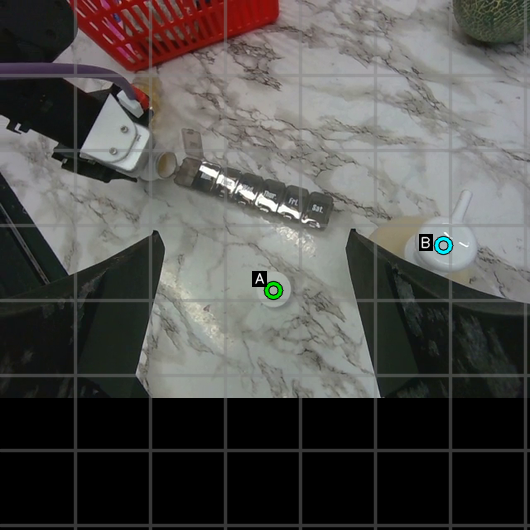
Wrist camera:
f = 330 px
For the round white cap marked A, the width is 1.5 in.
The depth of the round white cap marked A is 14.0 in.
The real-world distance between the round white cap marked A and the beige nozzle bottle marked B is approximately 8.6 in.
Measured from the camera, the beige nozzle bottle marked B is 6.6 in away.
